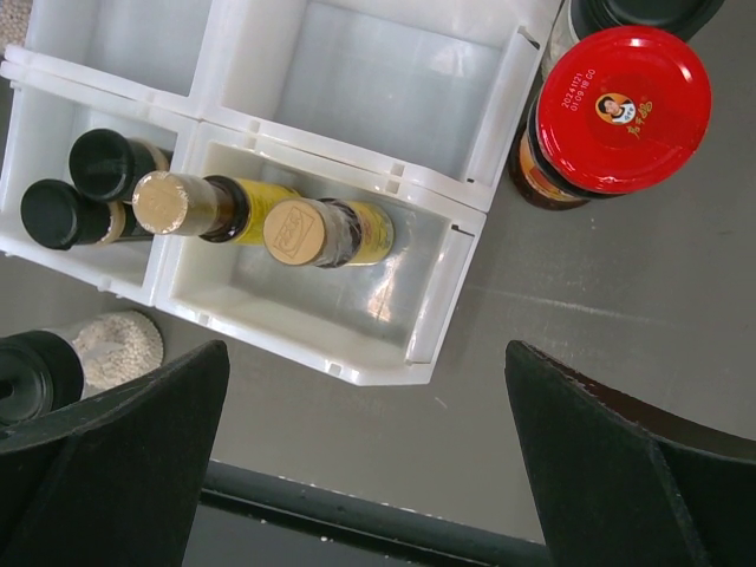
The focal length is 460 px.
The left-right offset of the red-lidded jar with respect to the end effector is 10 cm to the right.
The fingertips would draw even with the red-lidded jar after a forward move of 9 cm.
